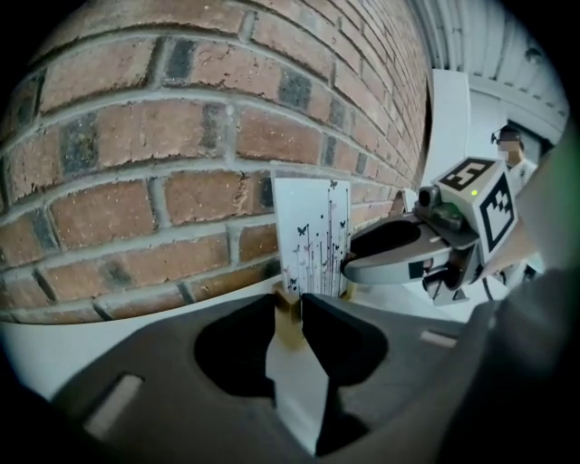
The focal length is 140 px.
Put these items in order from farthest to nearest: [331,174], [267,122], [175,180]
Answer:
[331,174] → [267,122] → [175,180]

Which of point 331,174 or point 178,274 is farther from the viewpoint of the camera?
point 331,174

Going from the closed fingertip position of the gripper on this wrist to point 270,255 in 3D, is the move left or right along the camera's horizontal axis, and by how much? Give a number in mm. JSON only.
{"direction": "left", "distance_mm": 33}

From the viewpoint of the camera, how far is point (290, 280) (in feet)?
0.335

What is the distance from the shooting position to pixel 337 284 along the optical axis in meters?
0.136

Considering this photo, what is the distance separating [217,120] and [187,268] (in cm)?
14.2

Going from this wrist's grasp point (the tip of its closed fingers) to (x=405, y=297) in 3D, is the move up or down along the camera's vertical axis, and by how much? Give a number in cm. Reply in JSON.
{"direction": "down", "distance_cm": 5.3}

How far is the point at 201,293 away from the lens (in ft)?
0.469

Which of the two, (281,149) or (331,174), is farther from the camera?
(331,174)

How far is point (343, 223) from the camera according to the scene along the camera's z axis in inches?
4.90

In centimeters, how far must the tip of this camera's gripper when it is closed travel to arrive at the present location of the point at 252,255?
8.3

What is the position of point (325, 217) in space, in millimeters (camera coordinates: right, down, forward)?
(29, -10, 105)

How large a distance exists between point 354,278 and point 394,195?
58.7 cm

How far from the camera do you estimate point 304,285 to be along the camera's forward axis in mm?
114

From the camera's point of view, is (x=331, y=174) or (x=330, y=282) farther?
(x=331, y=174)

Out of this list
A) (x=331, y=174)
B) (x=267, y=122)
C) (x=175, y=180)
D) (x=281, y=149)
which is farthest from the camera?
(x=331, y=174)

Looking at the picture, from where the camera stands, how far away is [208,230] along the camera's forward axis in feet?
0.402

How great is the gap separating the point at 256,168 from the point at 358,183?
0.223 metres

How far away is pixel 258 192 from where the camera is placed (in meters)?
0.139

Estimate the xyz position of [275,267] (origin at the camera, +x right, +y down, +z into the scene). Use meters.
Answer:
(-0.020, 0.059, 0.207)

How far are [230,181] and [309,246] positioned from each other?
0.298 ft

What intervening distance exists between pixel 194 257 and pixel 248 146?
121mm

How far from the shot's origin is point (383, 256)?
4.23 inches

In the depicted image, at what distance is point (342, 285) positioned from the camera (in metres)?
0.143

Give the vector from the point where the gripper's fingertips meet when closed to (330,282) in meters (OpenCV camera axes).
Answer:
(0.033, -0.002, 0.017)

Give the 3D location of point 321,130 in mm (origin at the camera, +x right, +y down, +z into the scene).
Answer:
(42, -127, 150)

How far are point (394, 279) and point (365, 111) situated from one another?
0.274 metres
